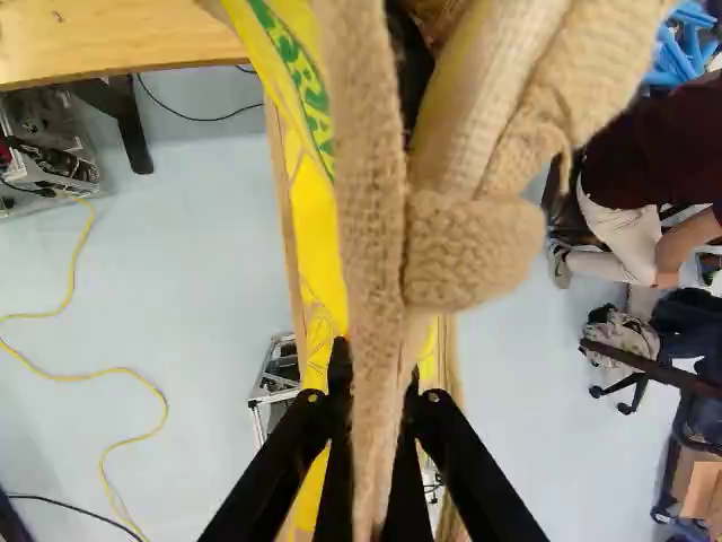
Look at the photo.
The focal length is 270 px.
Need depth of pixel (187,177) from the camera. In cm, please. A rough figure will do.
Roughly 107 cm from the viewpoint.

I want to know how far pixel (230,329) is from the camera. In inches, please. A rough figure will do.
Estimated at 47 in.

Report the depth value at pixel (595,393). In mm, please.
The camera is 1714 mm from pixel (595,393).

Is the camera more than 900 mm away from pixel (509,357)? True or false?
true

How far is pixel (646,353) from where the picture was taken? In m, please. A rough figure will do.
Around 1.35 m.

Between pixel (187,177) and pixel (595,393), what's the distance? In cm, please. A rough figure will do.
Best guess: 252 cm.

